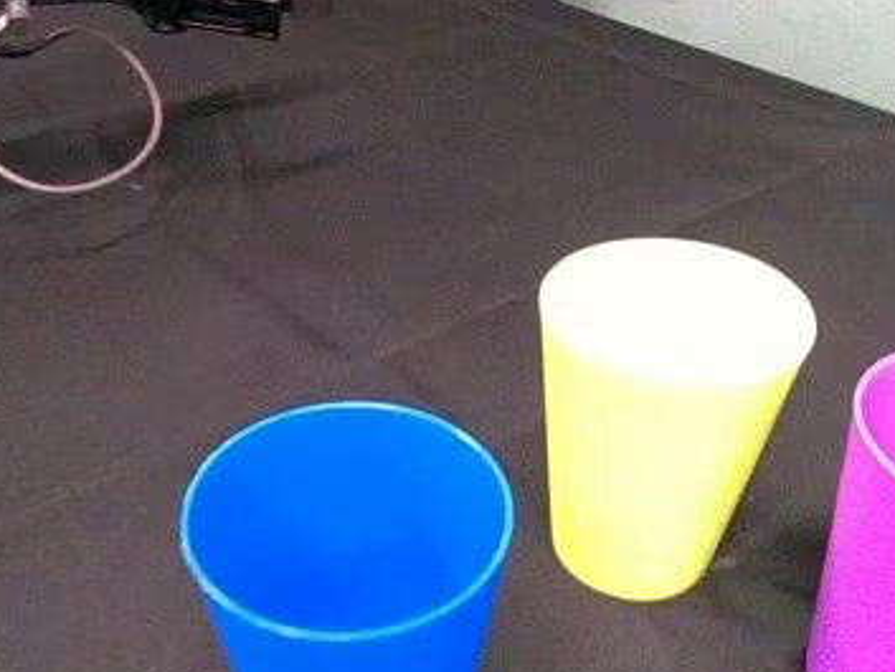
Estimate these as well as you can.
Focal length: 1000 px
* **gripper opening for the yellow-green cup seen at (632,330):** 5.5 centimeters
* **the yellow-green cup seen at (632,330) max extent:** 9.4 centimeters
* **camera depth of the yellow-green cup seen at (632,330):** 24.8 centimeters
